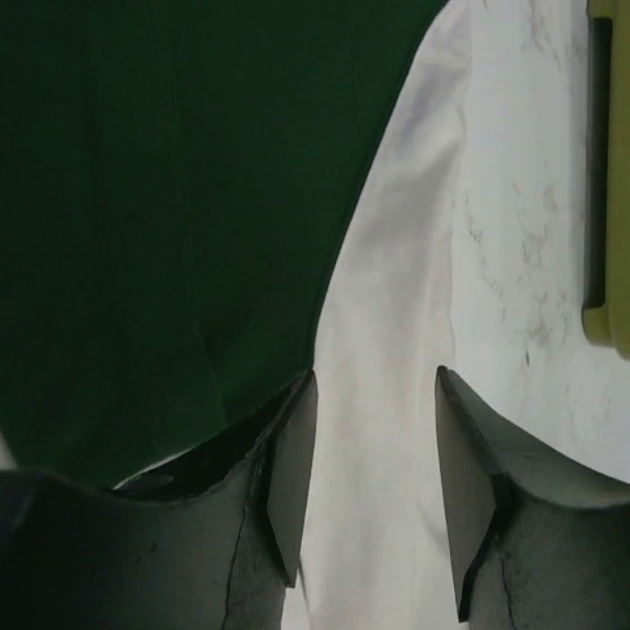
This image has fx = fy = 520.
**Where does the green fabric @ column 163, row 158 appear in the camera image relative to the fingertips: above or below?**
above

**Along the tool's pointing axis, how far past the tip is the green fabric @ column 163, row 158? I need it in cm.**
6.2

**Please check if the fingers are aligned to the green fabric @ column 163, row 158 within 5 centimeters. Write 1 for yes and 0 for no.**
0

